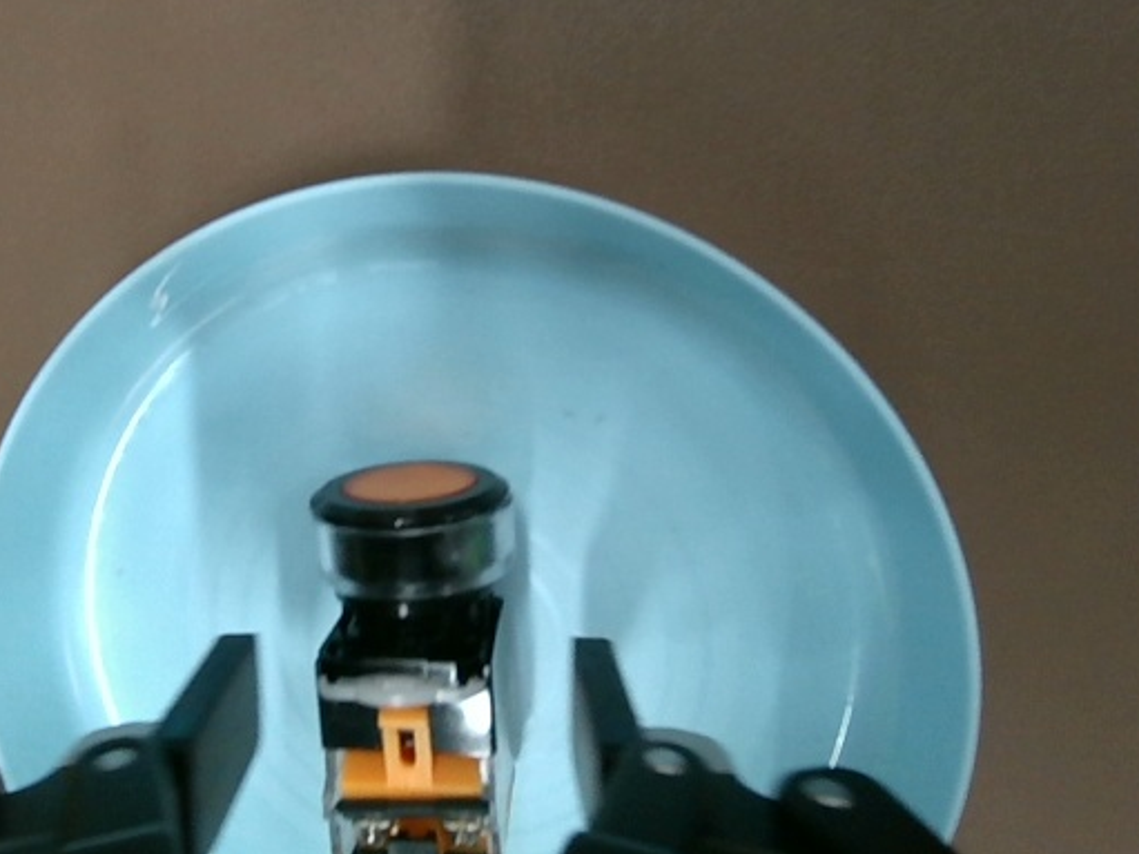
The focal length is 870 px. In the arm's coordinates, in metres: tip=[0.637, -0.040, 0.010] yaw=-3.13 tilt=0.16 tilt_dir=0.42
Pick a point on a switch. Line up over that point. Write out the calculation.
Switch: at (411, 667)
Spot straight below the gripper: (412, 708)
Offset right in the picture ≈ 0.006 m
Offset up in the picture ≈ 0.021 m
Picture right, in the arm's axes = (cos(yaw), sin(yaw)) = (cos(-3.13), sin(-3.13)) = (-1.000, -0.012)
Picture up, in the arm's axes = (-sin(yaw), cos(yaw)) = (0.012, -1.000)
Move = offset right × picture right + offset up × picture up = 0.006 × (-1.000, -0.012) + 0.021 × (0.012, -1.000) = (-0.006, -0.021) m
Goal = tip + move = (0.637, -0.040) + (-0.006, -0.021) = (0.631, -0.061) m
Distance to move = √((-0.006)² + (-0.021)²) = 0.022 m
Lined up already (within 0.02 m)? 0.022 ≥ 0.02, so no
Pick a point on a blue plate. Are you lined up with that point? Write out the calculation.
Blue plate: at (750, 484)
Spot straight below the gripper: (412, 708)
Offset right in the picture ≈ 0.063 m
Offset up in the picture ≈ 0.043 m
Picture right, in the arm's axes = (cos(yaw), sin(yaw)) = (cos(-3.13), sin(-3.13)) = (-1.000, -0.012)
Picture up, in the arm's axes = (-sin(yaw), cos(yaw)) = (0.012, -1.000)
Move = offset right × picture right + offset up × picture up = 0.063 × (-1.000, -0.012) + 0.043 × (0.012, -1.000) = (-0.062, -0.044) m
Goal = tip + move = (0.637, -0.040) + (-0.062, -0.044) = (0.575, -0.084) m
Distance to move = √((-0.062)² + (-0.044)²) = 0.076 m
Lined up (within 0.02 m)? 0.076 ≥ 0.02, so no
